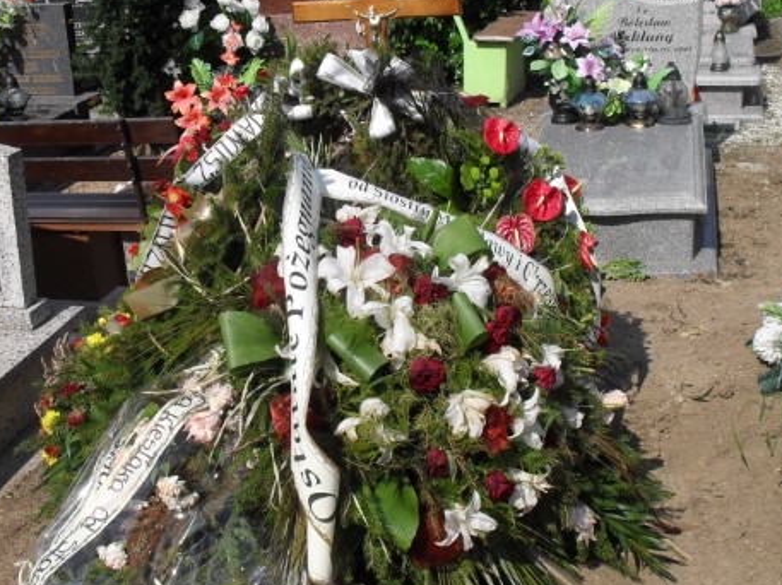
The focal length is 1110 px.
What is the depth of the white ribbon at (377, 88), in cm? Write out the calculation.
Edge pixels: (327, 53), (396, 131)
Real size ~ 31.9 cm
Size in the image = sqrt((396 - 327)**2 + (131 - 53)**2) = 104 px
Distance from the camera = focal length * real size / size in the image = 1110 * 31.9 / 104 = 340.5 cm
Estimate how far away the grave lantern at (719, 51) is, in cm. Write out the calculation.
Edge pixels: (720, 29), (720, 72)
Real size ~ 27.2 cm
Size in the image = 72 - 29 = 43 px
Distance from the camera = focal length * real size / size in the image = 1110 * 27.2 / 43 = 702.1 cm
